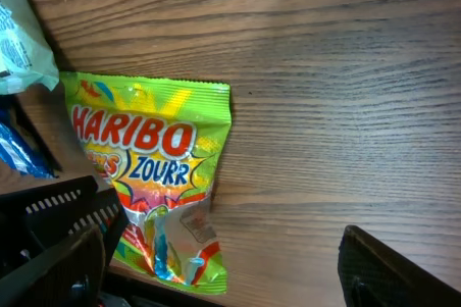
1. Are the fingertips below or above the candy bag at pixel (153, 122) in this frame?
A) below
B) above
A
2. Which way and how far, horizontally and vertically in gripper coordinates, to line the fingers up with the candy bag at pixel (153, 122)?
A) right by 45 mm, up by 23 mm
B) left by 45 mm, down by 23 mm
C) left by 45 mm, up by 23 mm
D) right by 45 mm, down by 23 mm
B
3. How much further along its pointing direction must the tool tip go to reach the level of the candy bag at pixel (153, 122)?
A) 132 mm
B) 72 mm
A
